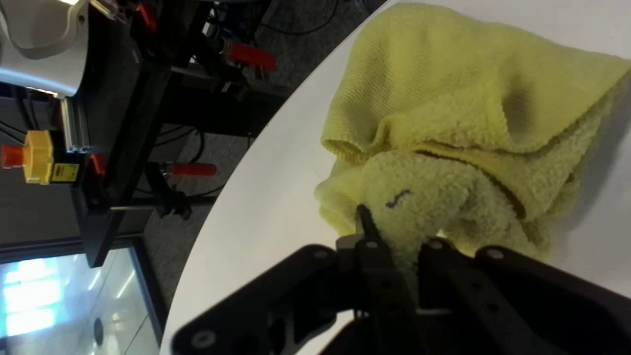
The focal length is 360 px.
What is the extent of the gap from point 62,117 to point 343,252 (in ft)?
2.074

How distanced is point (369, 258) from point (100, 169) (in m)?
0.494

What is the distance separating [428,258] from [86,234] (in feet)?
2.064

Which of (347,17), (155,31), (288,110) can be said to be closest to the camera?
(288,110)

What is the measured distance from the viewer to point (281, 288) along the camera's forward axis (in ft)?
0.335

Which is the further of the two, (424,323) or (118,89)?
(118,89)

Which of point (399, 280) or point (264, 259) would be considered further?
point (264, 259)

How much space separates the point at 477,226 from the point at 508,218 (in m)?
0.015

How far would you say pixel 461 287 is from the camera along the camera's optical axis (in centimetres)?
9.6

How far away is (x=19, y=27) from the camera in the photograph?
42.4 cm

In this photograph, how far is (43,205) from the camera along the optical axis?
61.55 inches

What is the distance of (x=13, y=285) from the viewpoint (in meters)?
2.164

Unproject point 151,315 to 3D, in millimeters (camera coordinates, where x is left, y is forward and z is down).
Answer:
(872, 1900, 713)

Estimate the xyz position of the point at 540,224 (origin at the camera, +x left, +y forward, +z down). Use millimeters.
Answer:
(-101, 164, 20)

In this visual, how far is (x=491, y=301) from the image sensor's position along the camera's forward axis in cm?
9.1

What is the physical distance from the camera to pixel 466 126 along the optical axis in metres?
0.147

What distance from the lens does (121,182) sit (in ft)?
1.593

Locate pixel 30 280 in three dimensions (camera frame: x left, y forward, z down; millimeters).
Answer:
(1763, 2230, 623)

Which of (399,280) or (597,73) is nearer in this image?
(399,280)

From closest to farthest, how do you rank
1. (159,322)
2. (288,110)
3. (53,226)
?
(288,110), (53,226), (159,322)

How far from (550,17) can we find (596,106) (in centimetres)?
6.3

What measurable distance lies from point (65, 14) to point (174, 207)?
0.911 feet

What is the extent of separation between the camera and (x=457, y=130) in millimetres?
148
